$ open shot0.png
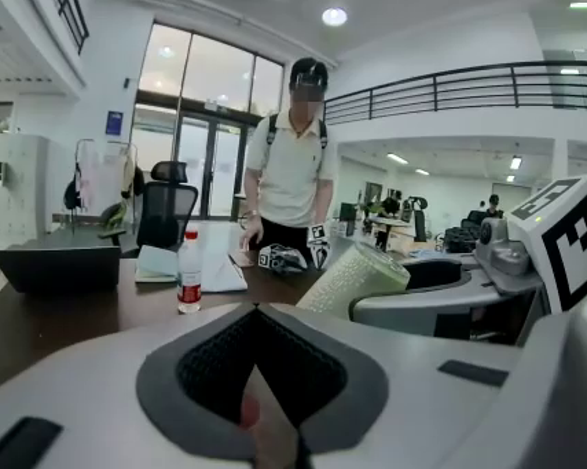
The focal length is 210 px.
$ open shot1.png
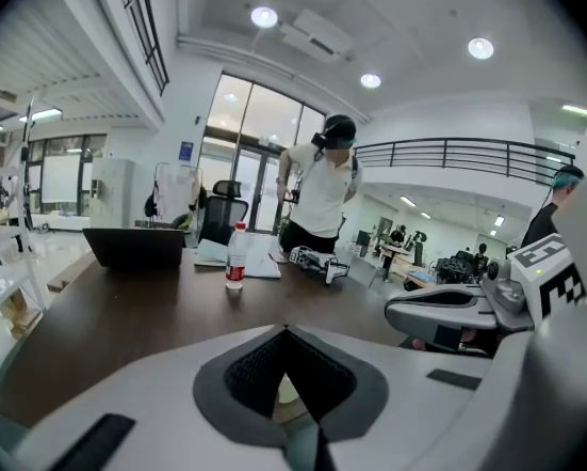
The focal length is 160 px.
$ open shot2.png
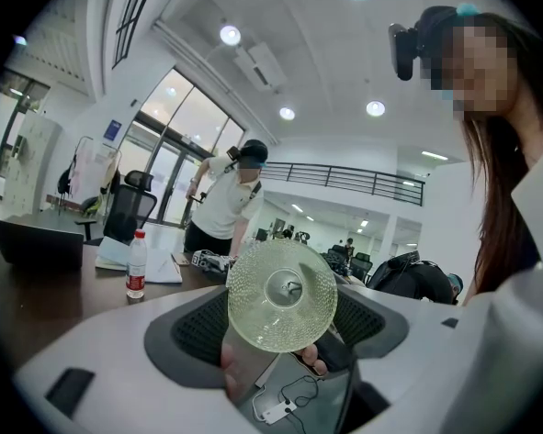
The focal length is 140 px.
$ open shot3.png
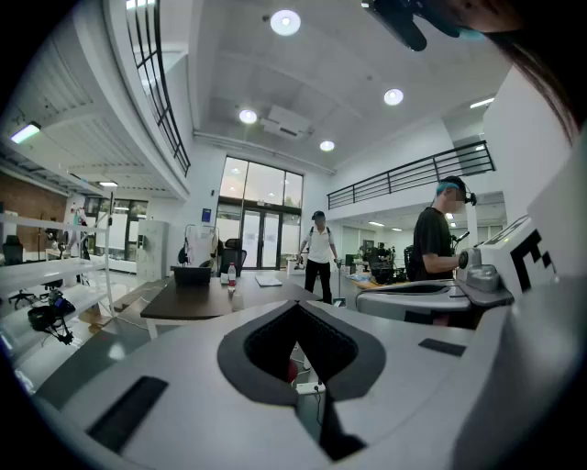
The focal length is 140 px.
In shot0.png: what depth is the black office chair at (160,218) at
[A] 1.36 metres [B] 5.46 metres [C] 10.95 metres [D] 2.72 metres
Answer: A
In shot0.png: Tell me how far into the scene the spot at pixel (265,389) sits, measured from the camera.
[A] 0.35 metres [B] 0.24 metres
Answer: A
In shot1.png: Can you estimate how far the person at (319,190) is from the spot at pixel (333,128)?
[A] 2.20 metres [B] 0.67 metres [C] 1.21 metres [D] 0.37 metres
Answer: D
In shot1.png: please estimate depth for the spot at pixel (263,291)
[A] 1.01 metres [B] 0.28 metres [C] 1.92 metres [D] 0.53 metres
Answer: D
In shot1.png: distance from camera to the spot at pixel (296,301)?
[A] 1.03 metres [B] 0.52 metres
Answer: B
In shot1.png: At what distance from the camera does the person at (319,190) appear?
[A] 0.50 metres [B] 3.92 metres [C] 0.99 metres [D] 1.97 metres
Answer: C
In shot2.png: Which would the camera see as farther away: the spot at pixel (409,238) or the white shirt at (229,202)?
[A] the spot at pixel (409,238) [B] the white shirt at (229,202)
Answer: A
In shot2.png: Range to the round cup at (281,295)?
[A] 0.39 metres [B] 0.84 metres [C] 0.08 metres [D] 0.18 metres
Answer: C
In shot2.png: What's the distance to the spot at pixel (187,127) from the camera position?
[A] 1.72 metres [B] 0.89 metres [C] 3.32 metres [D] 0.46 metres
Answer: C
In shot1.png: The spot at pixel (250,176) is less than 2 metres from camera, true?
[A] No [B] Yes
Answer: A
